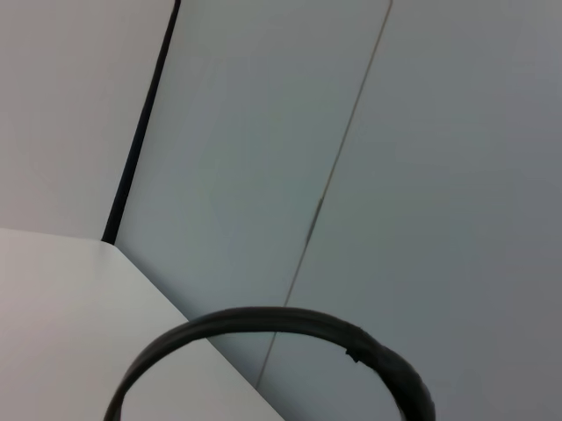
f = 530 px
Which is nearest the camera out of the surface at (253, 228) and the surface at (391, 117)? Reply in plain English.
The surface at (391, 117) is closer.

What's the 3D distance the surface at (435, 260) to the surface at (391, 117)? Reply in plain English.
My estimate is 13.4 centimetres.

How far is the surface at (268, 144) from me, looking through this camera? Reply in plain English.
Maybe 59.1 centimetres.

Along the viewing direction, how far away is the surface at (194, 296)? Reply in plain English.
Roughly 66.1 centimetres from the viewpoint.

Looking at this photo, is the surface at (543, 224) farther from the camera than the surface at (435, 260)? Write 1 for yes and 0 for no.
0

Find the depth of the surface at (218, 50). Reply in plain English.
The depth is 67.7 centimetres.

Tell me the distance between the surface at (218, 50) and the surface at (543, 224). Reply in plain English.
~46.1 centimetres

